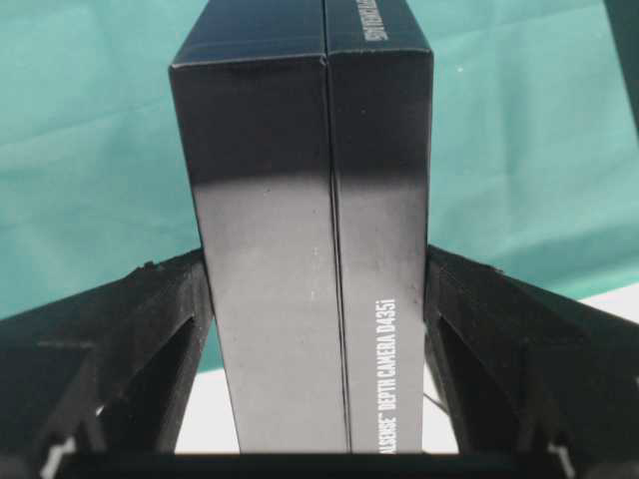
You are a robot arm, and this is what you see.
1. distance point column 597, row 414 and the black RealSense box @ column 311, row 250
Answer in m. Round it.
Estimated: 0.07 m.
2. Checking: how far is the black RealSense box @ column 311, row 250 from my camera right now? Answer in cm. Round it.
I'd say 15 cm.
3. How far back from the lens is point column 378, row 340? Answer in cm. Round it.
16 cm.
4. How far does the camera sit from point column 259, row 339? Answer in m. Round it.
About 0.16 m.
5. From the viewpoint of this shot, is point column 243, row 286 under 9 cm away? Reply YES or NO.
NO.
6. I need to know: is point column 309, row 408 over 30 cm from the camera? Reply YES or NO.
NO.
